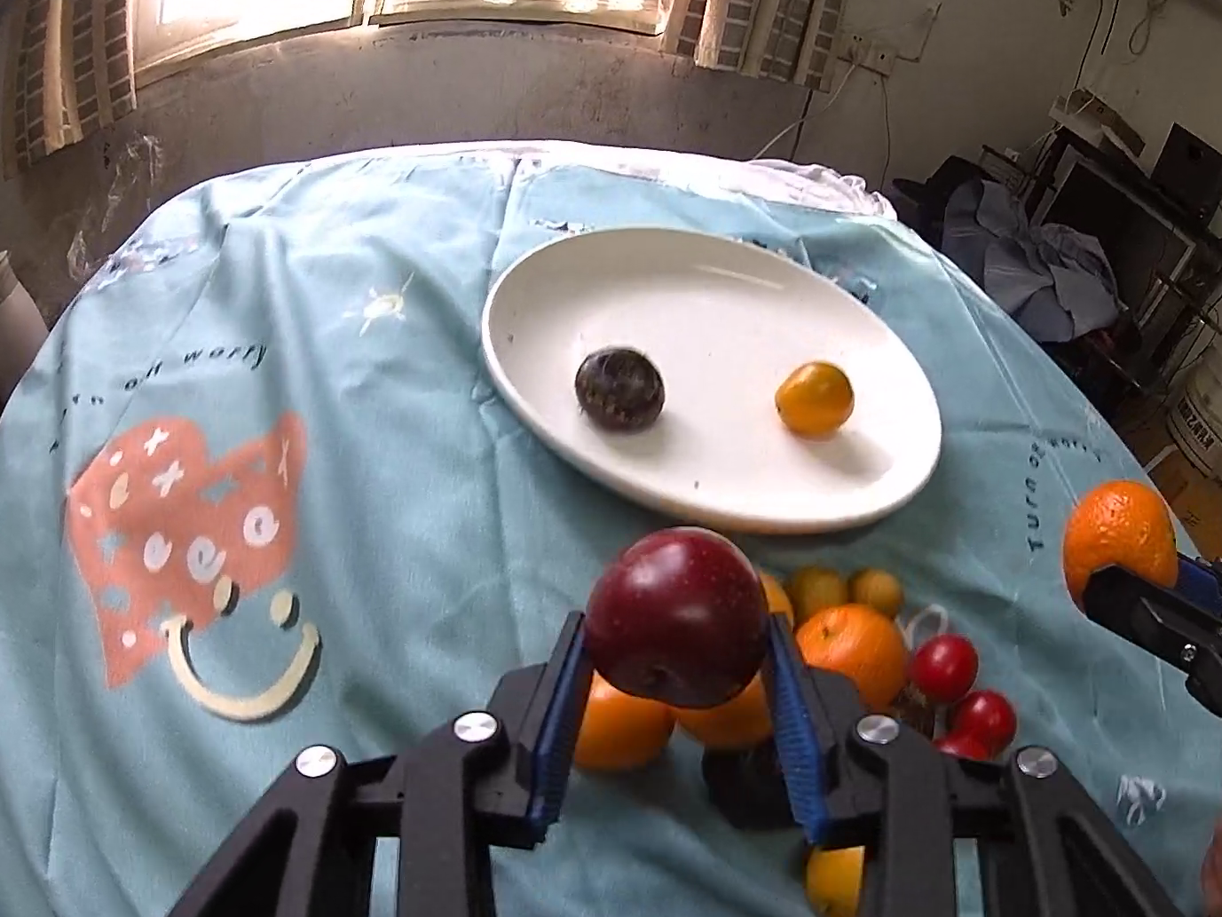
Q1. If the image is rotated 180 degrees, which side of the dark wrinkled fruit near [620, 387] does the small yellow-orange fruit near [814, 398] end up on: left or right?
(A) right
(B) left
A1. B

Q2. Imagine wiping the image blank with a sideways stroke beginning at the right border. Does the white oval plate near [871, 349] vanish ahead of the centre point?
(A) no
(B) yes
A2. B

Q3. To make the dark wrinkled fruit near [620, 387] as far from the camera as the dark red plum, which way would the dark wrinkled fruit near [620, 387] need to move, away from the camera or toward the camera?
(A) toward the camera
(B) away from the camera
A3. A

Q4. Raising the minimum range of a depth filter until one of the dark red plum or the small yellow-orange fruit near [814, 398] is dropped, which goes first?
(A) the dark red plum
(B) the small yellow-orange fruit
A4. A

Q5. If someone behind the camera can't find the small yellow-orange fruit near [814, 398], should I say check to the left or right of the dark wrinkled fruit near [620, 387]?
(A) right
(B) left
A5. A

